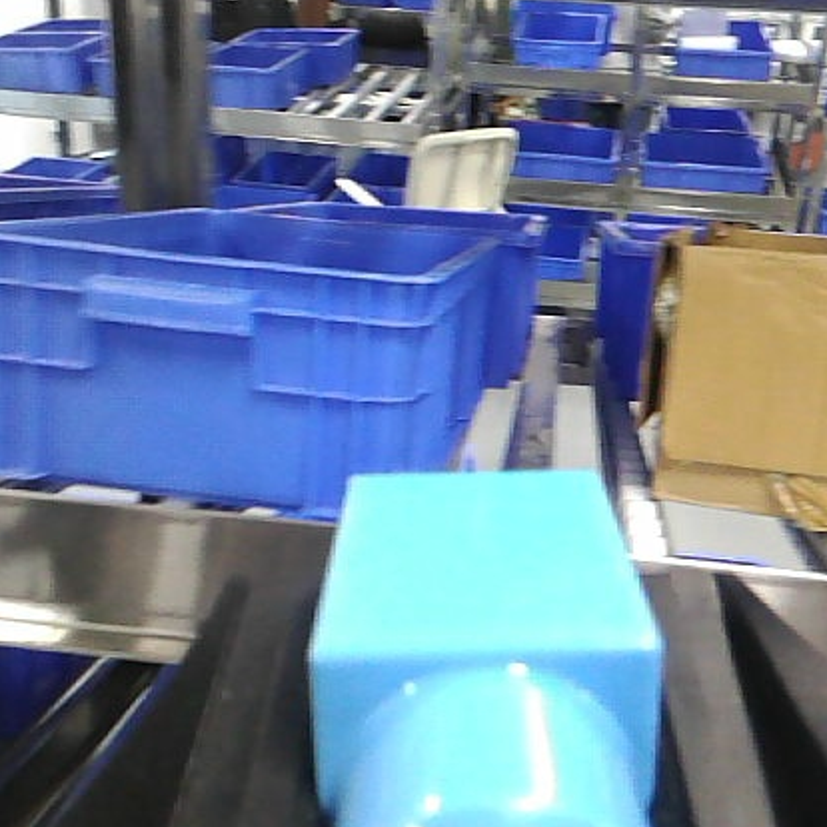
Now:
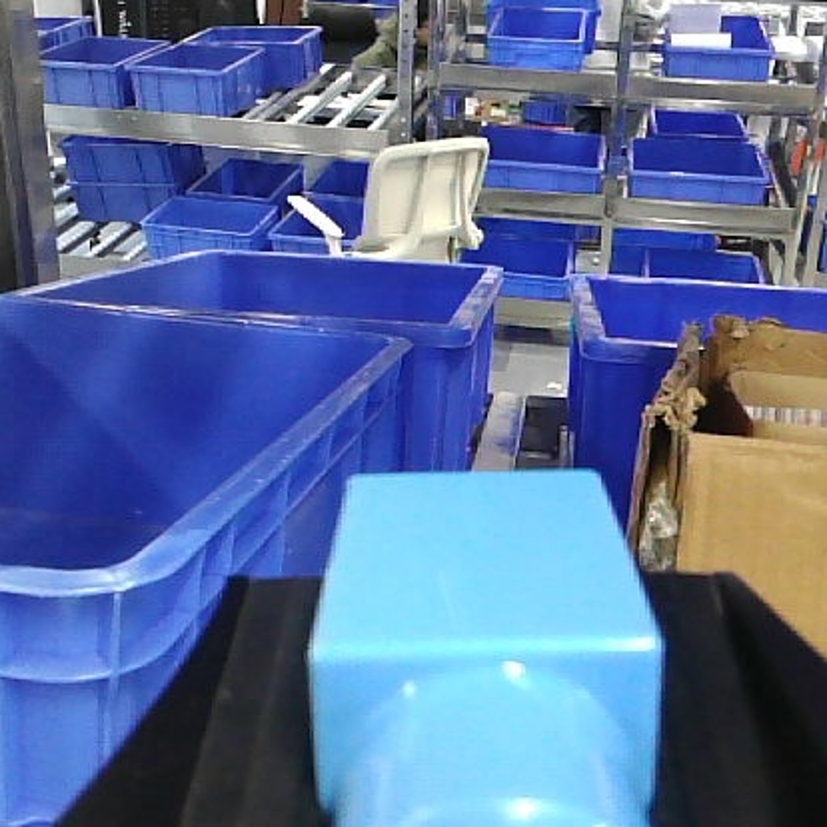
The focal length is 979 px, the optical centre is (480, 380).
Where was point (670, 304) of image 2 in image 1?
hidden
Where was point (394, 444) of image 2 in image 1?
[483, 327]
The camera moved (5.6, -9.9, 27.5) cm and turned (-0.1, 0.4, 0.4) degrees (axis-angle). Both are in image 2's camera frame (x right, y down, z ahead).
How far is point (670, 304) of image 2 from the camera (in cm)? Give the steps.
Match in image 1: hidden, so can't triangulate
Estimated depth ≈ 105.3 cm
